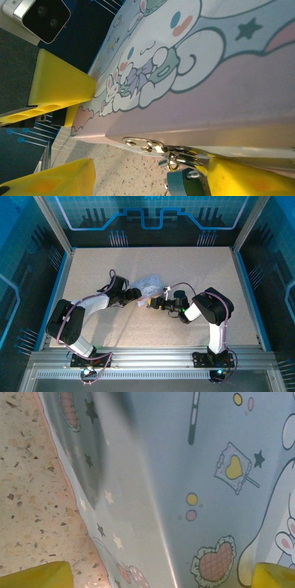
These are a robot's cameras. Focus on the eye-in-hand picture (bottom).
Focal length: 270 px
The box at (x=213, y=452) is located 5 centimeters from the end effector's fingertips.
